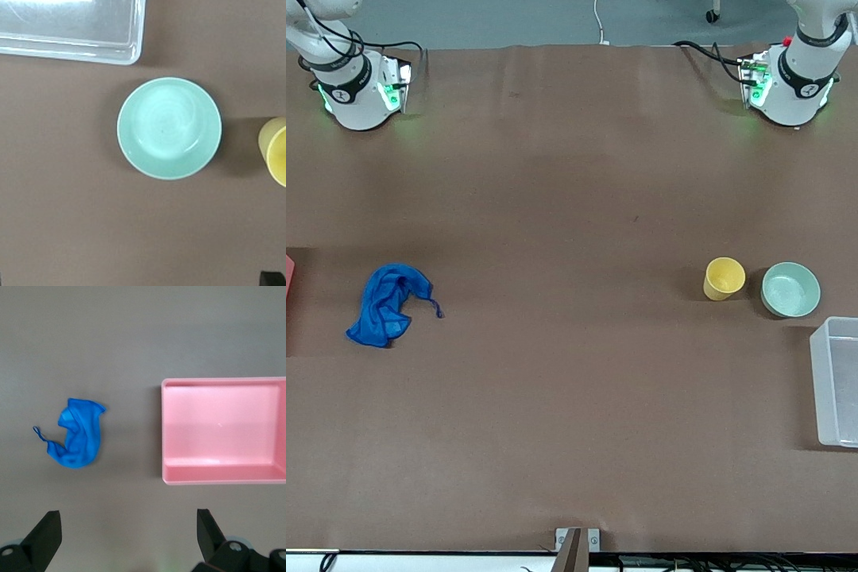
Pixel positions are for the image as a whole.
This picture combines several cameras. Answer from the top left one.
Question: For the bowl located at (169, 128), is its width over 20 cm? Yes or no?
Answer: no

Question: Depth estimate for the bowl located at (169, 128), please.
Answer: 55.3 cm

